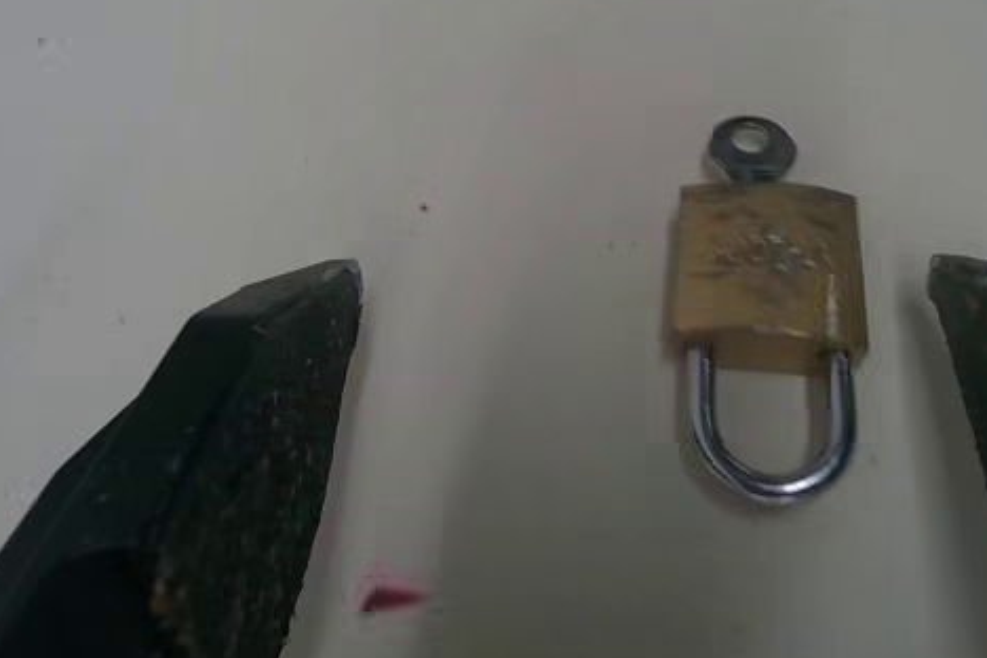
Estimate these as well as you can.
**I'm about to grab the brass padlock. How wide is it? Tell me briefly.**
About 2.3 cm.

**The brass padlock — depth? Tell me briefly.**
Close to 10.1 cm.

